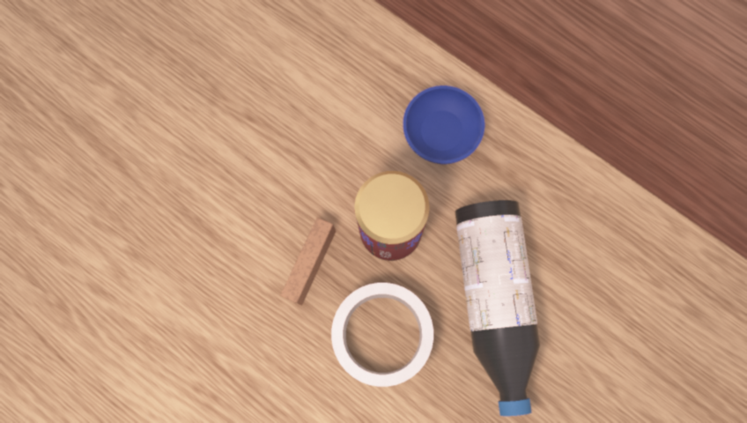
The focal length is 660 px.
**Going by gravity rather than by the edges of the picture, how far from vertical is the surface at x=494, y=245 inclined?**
85°

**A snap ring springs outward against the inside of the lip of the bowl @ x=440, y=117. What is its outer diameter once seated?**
8 cm

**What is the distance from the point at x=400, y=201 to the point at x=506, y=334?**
16 cm

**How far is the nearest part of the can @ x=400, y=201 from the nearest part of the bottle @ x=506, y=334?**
3 cm

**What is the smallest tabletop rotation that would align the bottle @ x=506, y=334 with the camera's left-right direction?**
84°

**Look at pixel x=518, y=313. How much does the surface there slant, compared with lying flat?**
19°

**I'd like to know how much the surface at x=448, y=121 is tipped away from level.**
0°

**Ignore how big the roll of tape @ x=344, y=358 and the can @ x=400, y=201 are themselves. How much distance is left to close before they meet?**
3 cm

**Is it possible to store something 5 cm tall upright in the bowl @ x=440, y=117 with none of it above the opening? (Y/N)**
N

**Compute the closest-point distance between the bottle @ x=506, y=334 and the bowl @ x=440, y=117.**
5 cm

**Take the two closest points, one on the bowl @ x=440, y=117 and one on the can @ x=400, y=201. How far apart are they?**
5 cm

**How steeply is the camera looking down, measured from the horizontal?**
78°

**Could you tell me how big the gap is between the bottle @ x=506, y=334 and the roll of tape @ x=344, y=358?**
4 cm

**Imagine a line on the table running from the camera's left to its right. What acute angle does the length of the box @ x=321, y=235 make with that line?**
66°

